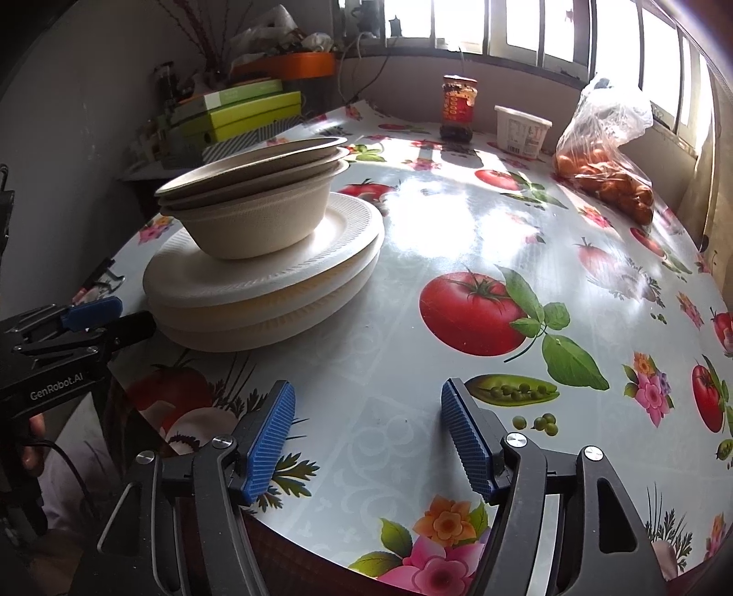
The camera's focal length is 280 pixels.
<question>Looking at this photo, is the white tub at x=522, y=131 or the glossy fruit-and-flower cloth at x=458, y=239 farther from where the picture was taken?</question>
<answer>The white tub.</answer>
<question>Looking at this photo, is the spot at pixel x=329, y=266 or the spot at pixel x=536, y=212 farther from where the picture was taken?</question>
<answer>The spot at pixel x=536, y=212.</answer>
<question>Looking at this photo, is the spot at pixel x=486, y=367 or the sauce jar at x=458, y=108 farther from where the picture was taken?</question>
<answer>The sauce jar at x=458, y=108.</answer>
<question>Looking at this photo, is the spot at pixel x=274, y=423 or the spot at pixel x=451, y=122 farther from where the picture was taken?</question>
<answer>The spot at pixel x=451, y=122.</answer>
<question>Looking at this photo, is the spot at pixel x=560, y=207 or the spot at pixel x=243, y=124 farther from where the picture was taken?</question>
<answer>The spot at pixel x=243, y=124.</answer>
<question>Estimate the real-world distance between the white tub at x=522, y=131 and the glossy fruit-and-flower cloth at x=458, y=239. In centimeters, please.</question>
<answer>38.0 centimetres.</answer>
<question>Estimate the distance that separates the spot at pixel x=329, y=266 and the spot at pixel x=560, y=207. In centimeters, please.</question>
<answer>30.7 centimetres.</answer>
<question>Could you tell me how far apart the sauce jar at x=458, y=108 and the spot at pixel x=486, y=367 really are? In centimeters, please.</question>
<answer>49.0 centimetres.</answer>
